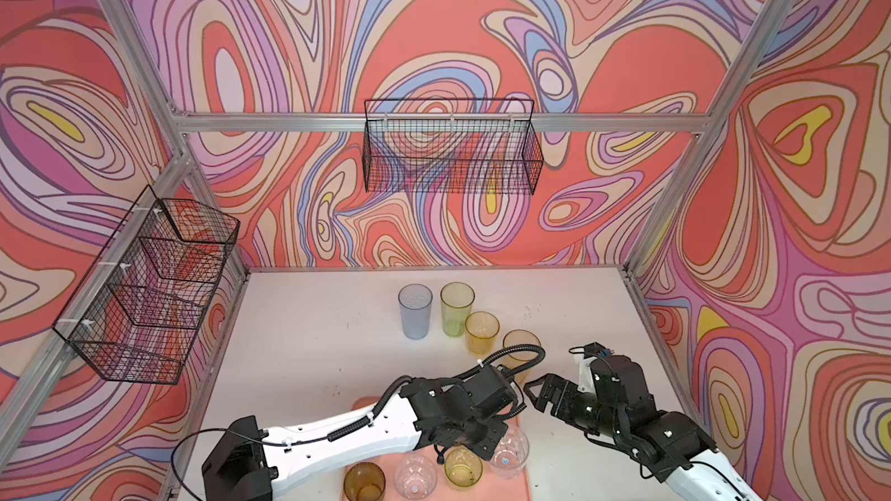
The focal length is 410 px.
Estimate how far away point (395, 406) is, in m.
0.51
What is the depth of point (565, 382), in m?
0.68
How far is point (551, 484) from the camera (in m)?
0.84
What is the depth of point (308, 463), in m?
0.44
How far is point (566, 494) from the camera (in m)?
0.83
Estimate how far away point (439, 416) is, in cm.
51.3
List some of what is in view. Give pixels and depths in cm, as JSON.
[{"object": "tall pale blue cup", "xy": [415, 299], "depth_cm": 104.3}]
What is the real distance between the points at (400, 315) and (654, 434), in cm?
62.6
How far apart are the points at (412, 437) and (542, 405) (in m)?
0.29
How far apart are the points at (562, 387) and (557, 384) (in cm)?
1.4
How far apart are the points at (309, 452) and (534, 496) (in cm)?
56.8
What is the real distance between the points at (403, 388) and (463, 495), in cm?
41.8
